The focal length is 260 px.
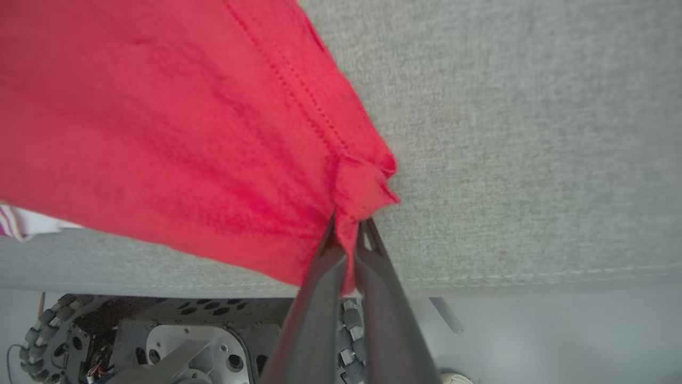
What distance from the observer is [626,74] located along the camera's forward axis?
83 millimetres

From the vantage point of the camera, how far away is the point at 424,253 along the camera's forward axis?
0.375 feet

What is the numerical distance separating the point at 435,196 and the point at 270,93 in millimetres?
75

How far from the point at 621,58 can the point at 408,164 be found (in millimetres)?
79

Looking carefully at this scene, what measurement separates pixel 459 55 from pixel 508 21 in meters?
0.018

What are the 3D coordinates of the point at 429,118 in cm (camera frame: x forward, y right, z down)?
(9.9, 3.4, -2.7)

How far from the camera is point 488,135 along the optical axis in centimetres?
9.7

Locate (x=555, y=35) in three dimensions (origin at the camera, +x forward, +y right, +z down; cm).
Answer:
(8.4, 7.2, -5.2)

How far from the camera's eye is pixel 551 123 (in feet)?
0.301

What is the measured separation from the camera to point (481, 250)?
4.26 inches

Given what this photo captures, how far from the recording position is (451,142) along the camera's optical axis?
0.100m

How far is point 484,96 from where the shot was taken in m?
0.093

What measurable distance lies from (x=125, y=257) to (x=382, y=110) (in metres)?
0.157

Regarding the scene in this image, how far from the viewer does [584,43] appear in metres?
0.083

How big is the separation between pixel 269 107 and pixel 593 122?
115 mm

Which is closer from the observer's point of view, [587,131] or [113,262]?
[587,131]

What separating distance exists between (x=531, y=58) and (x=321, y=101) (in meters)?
0.074

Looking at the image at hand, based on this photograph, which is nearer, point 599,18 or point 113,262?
point 599,18

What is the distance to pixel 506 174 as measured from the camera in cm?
9.9

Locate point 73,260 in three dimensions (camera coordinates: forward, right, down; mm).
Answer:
(155, -164, 43)
